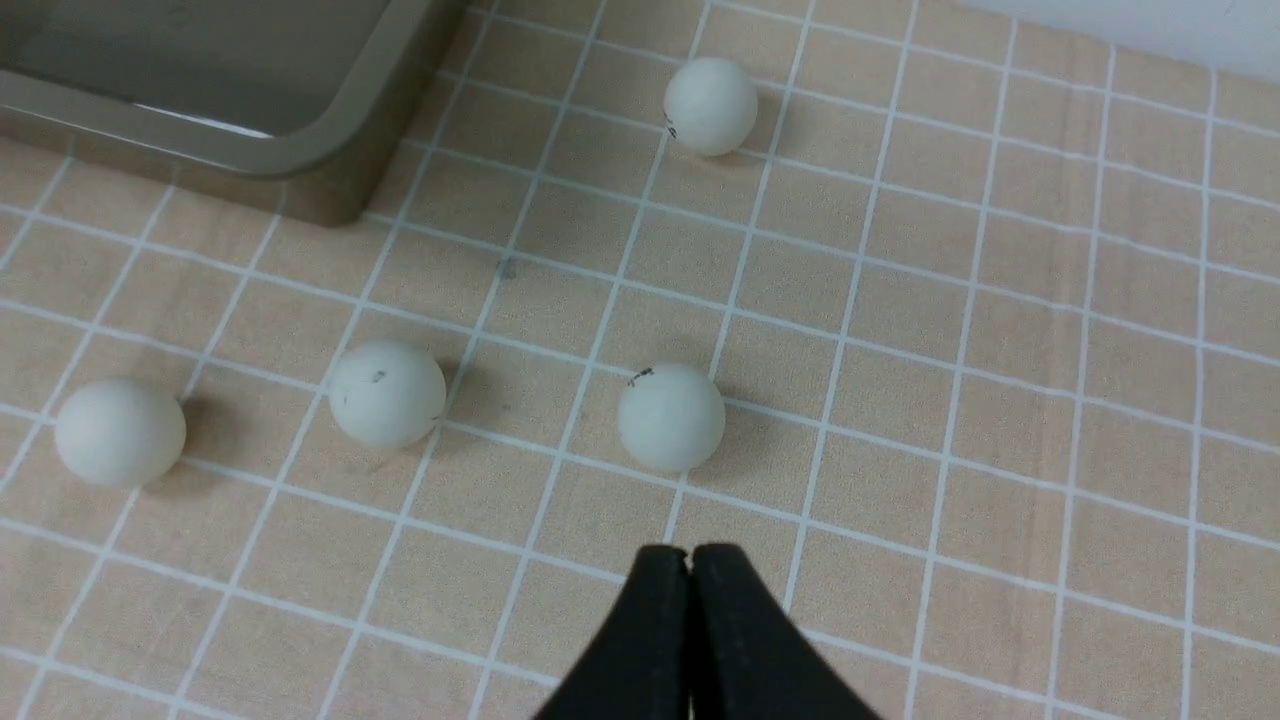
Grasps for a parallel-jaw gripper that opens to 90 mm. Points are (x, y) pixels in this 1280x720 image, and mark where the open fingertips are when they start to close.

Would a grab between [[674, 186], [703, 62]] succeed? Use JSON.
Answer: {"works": true}

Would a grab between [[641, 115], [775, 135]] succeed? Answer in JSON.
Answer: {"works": true}

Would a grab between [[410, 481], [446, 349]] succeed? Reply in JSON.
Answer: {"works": true}

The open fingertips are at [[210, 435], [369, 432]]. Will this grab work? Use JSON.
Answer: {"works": false, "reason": "finger_hits_object"}

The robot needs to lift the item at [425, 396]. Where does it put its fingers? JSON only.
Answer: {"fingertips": [[322, 451], [470, 367]]}

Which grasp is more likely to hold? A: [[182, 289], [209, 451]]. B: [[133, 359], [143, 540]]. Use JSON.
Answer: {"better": "B", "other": "slips"}

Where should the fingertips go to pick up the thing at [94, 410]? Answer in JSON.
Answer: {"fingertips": [[80, 514], [200, 380]]}

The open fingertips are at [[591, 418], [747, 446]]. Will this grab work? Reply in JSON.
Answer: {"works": true}

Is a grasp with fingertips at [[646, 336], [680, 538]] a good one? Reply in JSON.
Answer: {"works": true}

